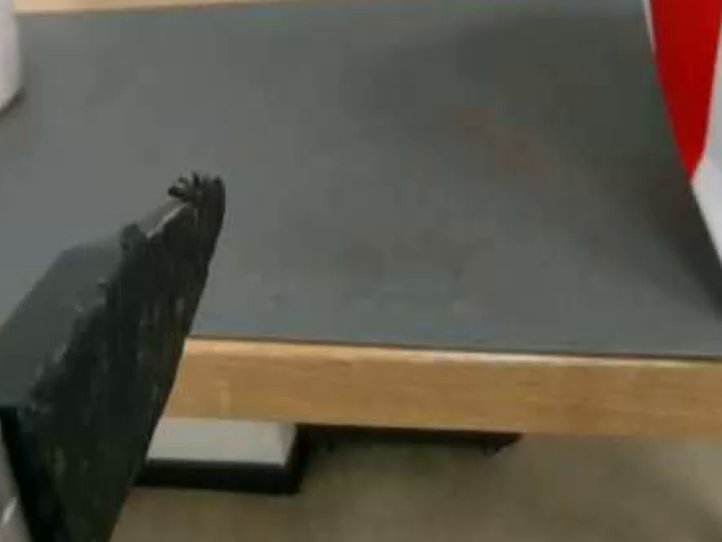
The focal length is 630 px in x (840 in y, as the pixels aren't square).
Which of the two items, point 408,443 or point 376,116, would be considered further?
point 408,443

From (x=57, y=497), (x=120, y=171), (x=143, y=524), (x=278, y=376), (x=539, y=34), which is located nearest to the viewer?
(x=57, y=497)

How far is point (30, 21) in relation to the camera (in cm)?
65.6

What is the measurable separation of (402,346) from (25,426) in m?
0.155

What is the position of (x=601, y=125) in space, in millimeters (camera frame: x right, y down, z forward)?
(133, -60, 329)

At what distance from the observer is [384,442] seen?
4.337 ft

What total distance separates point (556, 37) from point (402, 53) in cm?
11.6

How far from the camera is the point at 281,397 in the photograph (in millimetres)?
242

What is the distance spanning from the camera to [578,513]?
3.729 feet

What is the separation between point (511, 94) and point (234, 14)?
0.306 metres

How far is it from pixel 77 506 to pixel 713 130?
0.654 ft

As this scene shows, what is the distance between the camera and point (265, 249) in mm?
284

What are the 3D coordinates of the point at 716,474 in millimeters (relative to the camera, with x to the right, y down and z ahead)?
(678, 293, 1146)

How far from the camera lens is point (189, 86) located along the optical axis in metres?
0.456

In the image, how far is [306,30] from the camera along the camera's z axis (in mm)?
518

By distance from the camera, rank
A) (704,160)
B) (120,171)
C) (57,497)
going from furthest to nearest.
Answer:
(120,171) > (704,160) > (57,497)

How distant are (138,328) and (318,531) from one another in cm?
115.1

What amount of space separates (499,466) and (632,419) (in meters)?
1.068

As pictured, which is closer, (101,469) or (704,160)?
(101,469)

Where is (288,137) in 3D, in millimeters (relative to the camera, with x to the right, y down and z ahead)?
(-41, -59, 371)

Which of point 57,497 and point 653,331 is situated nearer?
point 57,497

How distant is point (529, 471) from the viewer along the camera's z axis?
1216mm

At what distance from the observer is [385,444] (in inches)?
51.78
